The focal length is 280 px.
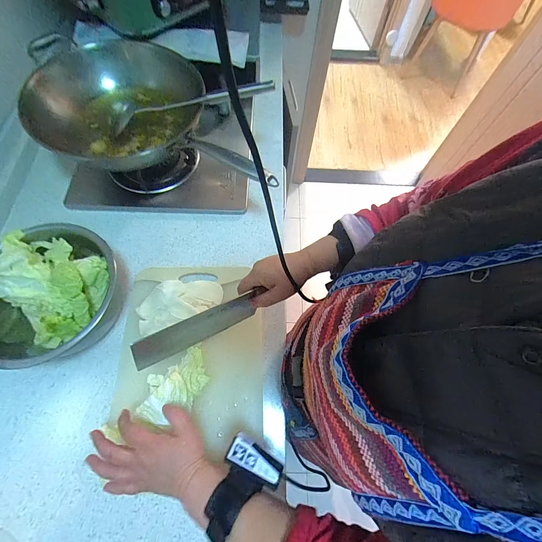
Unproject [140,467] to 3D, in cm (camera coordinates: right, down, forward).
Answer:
(-15.9, 24.0, 34.3)

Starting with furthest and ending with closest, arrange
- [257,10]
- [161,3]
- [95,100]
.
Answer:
1. [257,10]
2. [161,3]
3. [95,100]

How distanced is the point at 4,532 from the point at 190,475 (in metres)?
0.314

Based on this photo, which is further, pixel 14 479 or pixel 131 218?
pixel 131 218

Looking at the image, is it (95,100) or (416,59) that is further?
(416,59)

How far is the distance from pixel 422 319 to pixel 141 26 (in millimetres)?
931

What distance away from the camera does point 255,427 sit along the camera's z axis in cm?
45.8

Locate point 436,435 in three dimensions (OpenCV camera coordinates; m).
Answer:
(0.102, 0.102, 0.174)

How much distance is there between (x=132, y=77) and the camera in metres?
0.613

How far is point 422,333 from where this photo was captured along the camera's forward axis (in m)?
0.186

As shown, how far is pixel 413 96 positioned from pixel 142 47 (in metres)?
2.256

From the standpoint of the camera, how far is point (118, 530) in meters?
0.402

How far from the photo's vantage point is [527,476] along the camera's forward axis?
0.139 metres

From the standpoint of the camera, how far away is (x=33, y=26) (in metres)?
0.699

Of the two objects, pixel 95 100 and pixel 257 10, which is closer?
pixel 95 100

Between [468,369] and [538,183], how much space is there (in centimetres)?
12.4

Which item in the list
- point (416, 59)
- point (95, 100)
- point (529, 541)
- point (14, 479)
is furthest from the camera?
point (416, 59)

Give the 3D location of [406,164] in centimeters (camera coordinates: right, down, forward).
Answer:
(88.3, -69.3, 183.6)

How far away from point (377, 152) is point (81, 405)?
6.557 ft

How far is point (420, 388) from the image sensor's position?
0.607 ft

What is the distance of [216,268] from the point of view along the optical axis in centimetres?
56.3

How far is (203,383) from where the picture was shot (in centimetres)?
45.9

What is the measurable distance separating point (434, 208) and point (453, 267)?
6.1 centimetres
